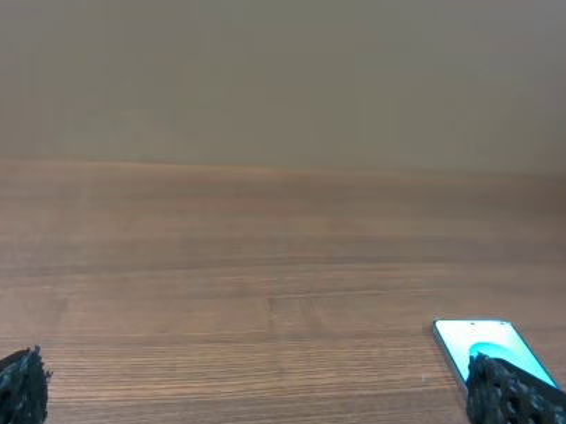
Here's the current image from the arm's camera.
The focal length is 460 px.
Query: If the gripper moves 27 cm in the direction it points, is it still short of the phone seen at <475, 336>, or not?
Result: No.
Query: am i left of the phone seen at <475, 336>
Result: Yes.
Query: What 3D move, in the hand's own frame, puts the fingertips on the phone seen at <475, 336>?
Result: 16.7 cm to the right, 17.1 cm down and 21.0 cm forward.
